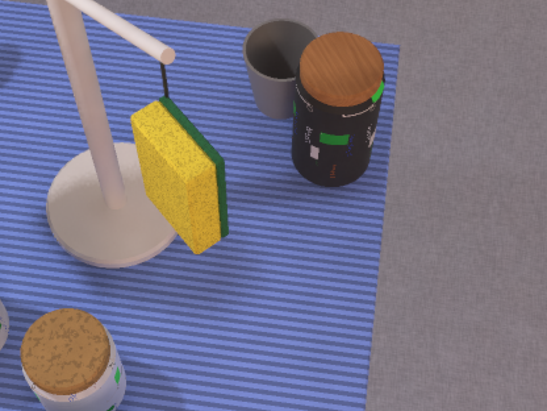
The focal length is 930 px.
Input: Please tell me the depth of the cup near <275, 59> as seen from the camera. (Unit: inches)
Output: Roughly 38.0 inches
Input: Measure how far the surface at <122, 252> and the cup near <275, 59> are from each other. (Unit: inches)
Output: Roughly 10.1 inches
Input: the camera and the surface at <322, 132> more than 20 inches apart?
Output: Yes
Input: Could you estimate how far the jar near <72, 366> is from the camera? (Unit: inches)
Output: Roughly 28.6 inches
